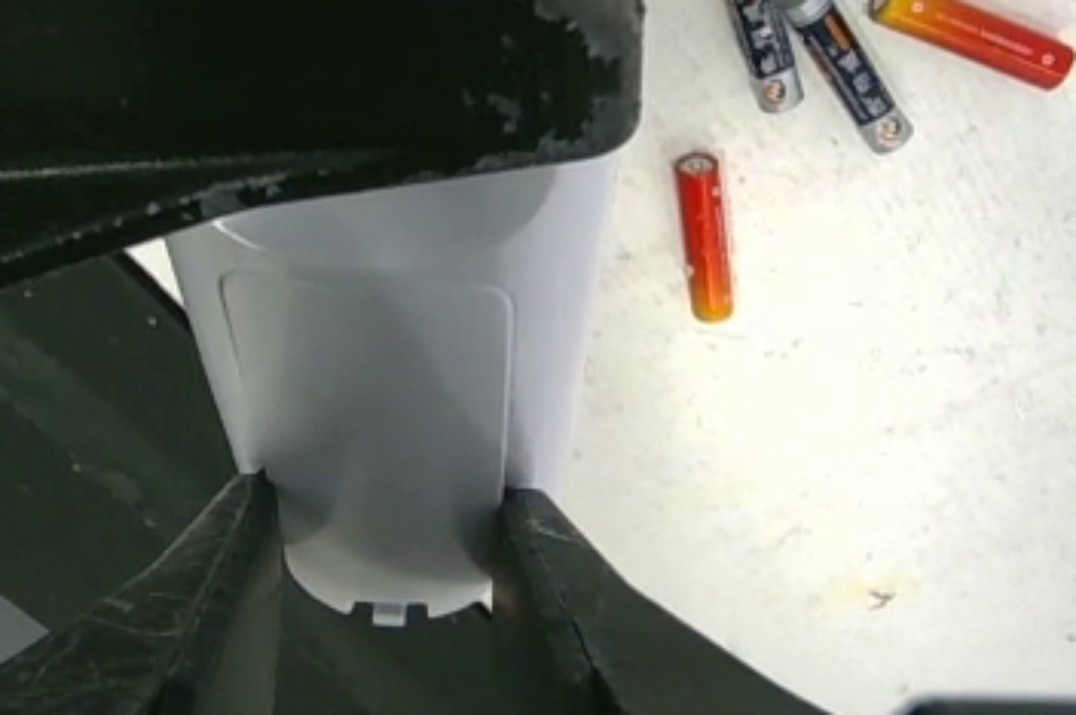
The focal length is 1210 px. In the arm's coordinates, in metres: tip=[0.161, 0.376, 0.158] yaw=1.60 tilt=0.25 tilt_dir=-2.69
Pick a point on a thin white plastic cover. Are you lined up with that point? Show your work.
Thin white plastic cover: pixel (392, 337)
Going straight down, the gripper lands at: (385, 502)
Error right in the picture ≈ 0.003 m
Error up in the picture ≈ 0.035 m
Picture right, in the arm's axes = (cos(yaw), sin(yaw)) = (cos(1.60), sin(1.60)) = (-0.029, 1.000)
Picture up, in the arm's axes = (-sin(yaw), cos(yaw)) = (-1.000, -0.029)
Move = error right × picture right + error up × picture up = 0.003 × (-0.029, 1.000) + 0.035 × (-1.000, -0.029) = (-0.035, 0.002) m
Target = tip + move = (0.161, 0.376) + (-0.035, 0.002) = (0.126, 0.378) m
Distance to move = √((-0.035)² + 0.002²) = 0.035 m
Lined up (within 0.02 m)? 0.035 ≥ 0.02, so no
